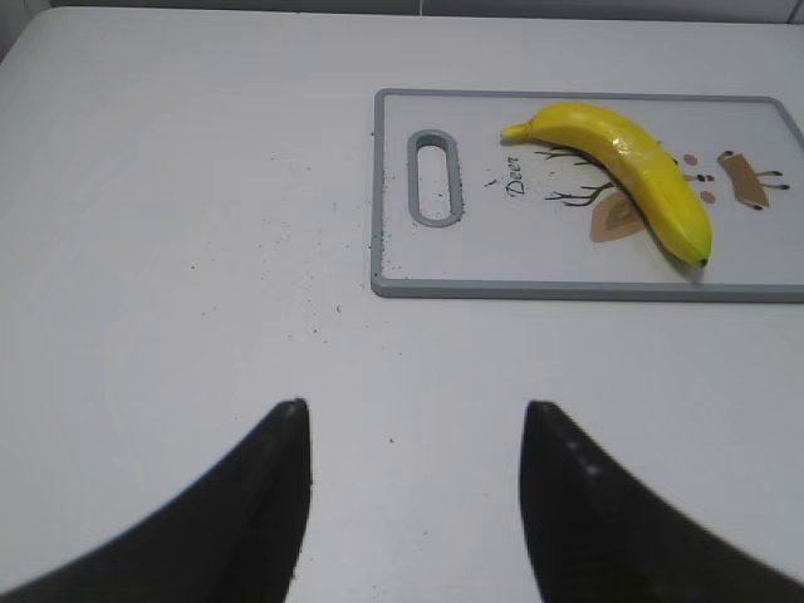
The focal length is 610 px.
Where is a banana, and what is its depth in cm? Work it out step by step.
Position in the image: (596, 131)
Opposite edges: (539, 112), (710, 225)
Span in pixels = sqrt((710 - 539)^2 + (225 - 112)^2) = 205 px
Physical span ≈ 16.1 cm
Distance from the camera = focal length * physical span / span in pixels = 610 * 16.1 / 205 = 47.9 cm
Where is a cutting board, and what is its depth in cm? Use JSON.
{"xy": [532, 222], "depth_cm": 45.6}
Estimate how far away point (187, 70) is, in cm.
58.5
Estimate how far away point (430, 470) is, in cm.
34.1
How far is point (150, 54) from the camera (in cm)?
60.2
